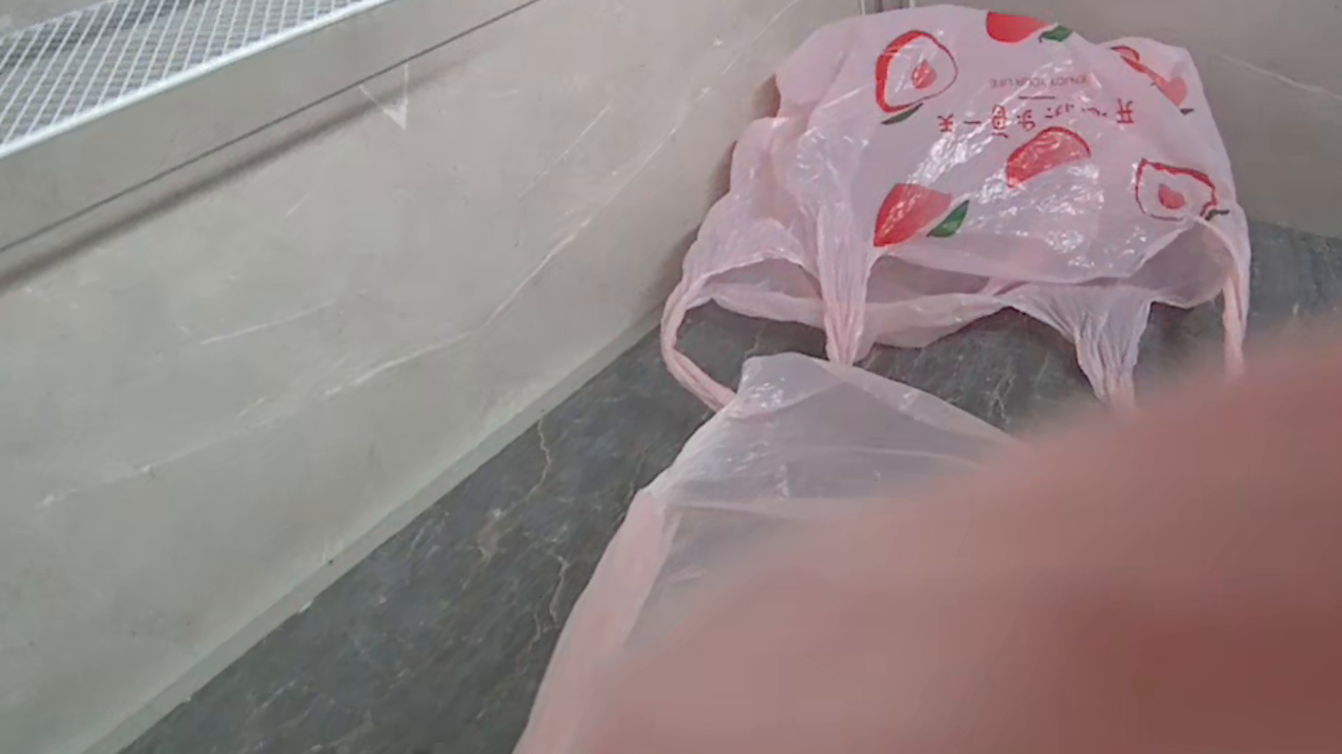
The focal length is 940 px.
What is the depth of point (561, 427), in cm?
60.5
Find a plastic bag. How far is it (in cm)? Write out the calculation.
Pixel: (978, 164)
Edge pixels: (713, 207), (1234, 200)
Size in the image = √((1234 - 713)² + (207 - 200)²) = 521 px
Physical size ≈ 34.3 cm
Distance = focal length × physical size / size in the image = 940 × 34.3 / 521 = 61.9 cm
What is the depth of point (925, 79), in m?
0.67
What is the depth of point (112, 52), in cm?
37.3
